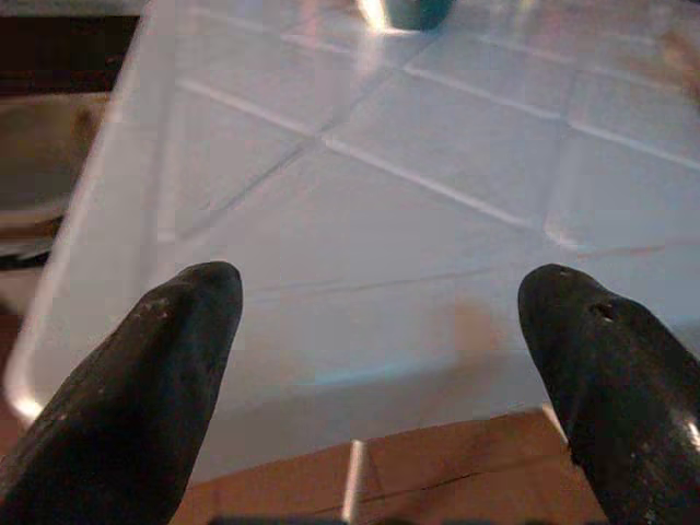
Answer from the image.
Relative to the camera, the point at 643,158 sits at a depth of 213mm.
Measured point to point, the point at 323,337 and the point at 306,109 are 143mm apart.
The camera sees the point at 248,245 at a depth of 153mm.
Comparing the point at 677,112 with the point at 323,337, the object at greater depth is the point at 677,112.
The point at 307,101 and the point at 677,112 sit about 210mm from each other.
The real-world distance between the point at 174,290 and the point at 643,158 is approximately 225mm.
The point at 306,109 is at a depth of 227mm.
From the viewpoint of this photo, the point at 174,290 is 77mm away.
